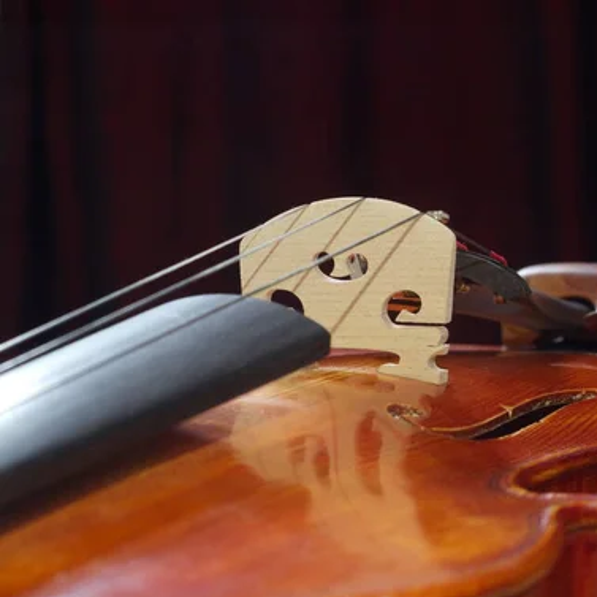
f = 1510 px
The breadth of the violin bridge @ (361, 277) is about 1.4 inches.
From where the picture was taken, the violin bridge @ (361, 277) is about 10.1 inches away.
